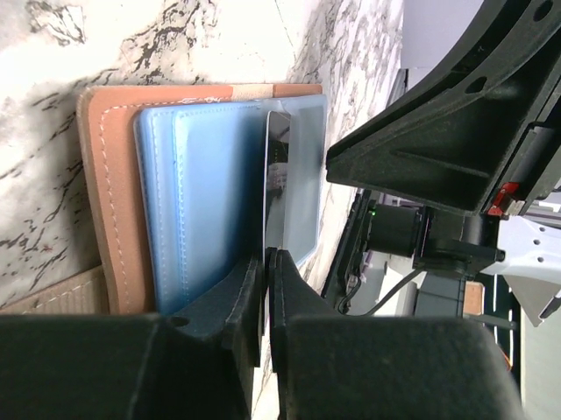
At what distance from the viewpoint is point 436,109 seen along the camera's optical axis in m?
0.158

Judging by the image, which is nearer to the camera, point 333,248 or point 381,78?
point 333,248

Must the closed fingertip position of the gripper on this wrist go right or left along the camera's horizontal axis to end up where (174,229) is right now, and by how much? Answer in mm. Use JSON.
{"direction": "left", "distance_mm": 22}

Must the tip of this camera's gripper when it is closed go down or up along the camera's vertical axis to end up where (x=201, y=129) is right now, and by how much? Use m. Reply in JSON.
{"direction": "up", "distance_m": 0.042}

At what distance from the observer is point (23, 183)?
2.64 inches

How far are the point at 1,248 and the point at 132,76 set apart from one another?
4.9 cm

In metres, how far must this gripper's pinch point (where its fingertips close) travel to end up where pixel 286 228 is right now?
0.020

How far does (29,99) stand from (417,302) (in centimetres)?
262.0

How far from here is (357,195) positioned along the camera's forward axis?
39.2cm

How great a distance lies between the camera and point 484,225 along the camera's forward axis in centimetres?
37.2

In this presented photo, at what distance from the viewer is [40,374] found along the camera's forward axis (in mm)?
30

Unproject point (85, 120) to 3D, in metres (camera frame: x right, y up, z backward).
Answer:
(-0.040, 0.019, -0.068)

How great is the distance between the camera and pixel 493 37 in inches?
6.36

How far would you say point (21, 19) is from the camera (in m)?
0.062

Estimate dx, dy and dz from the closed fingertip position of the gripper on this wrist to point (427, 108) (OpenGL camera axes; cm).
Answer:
(7.6, 7.0, -1.4)

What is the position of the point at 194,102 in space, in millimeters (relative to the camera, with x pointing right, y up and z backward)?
(-25, 31, -96)

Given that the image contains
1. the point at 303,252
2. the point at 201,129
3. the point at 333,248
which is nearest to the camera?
the point at 201,129

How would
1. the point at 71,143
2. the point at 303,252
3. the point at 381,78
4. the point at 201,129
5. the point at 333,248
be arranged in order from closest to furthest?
1. the point at 71,143
2. the point at 201,129
3. the point at 303,252
4. the point at 333,248
5. the point at 381,78

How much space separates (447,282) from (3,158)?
269.8 cm

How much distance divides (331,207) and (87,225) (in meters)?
0.236

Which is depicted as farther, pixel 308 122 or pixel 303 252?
pixel 303 252

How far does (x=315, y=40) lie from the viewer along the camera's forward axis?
196 mm

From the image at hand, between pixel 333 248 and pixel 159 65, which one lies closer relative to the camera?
pixel 159 65

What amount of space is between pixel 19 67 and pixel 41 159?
0.017 m

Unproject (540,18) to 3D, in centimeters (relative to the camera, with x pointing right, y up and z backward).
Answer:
(10.2, 7.8, -13.5)

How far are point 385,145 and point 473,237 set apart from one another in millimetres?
255

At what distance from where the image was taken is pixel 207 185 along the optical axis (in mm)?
102
